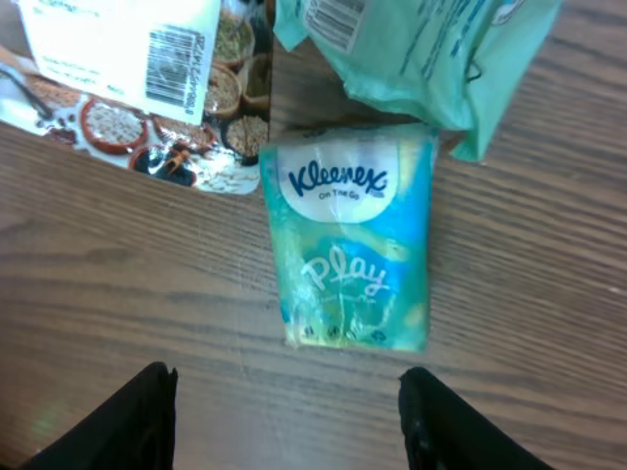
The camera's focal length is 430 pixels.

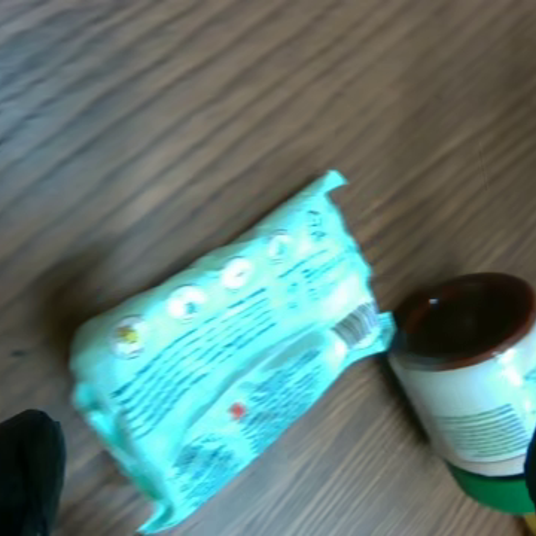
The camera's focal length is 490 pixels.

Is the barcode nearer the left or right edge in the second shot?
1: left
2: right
2: right
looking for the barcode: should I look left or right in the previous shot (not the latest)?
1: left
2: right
1: left
